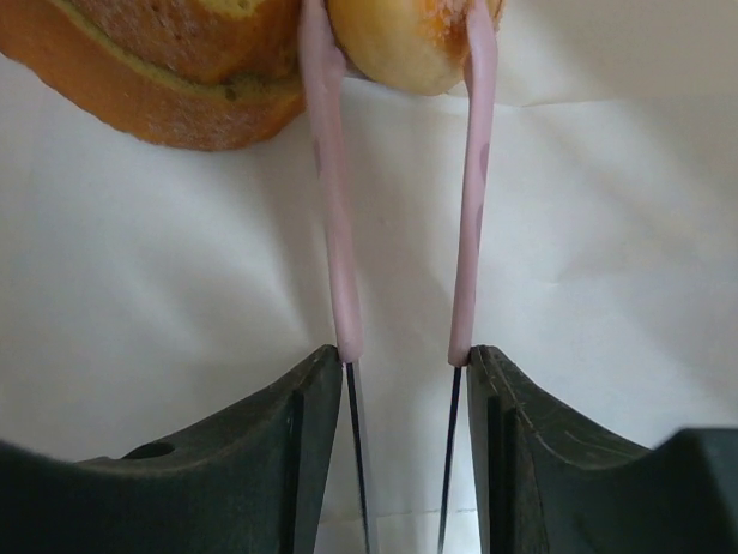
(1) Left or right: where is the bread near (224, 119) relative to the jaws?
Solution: It's left for the bread near (224, 119).
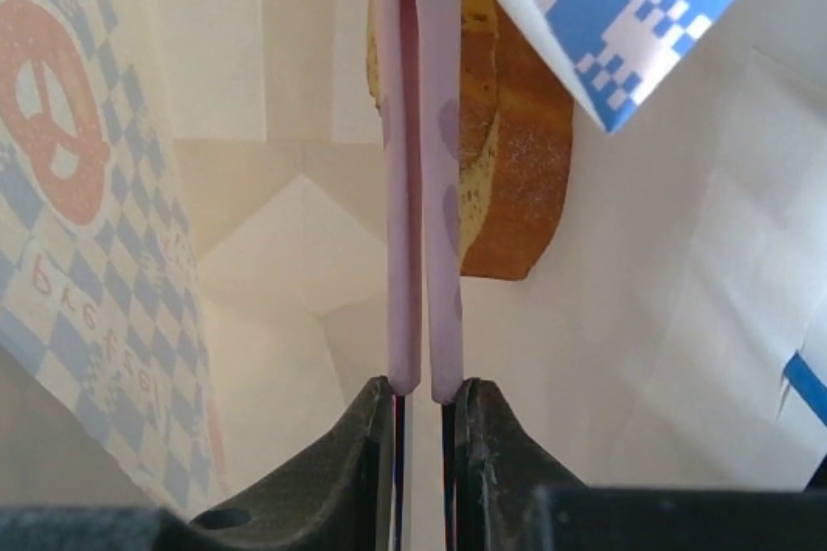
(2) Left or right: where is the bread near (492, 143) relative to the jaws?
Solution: It's right for the bread near (492, 143).
